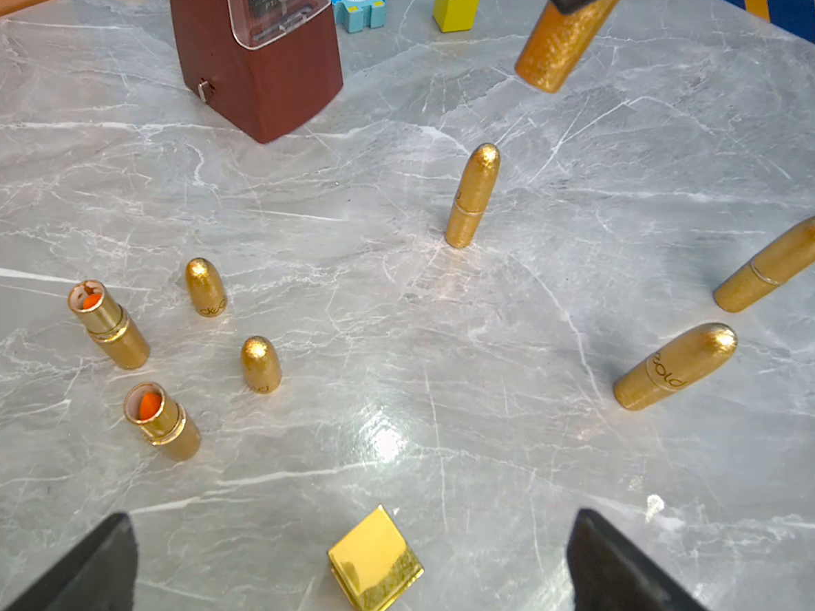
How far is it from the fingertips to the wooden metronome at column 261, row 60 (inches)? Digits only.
11.1
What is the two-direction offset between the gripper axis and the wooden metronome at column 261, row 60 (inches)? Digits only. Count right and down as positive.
(-2.4, -2.6)
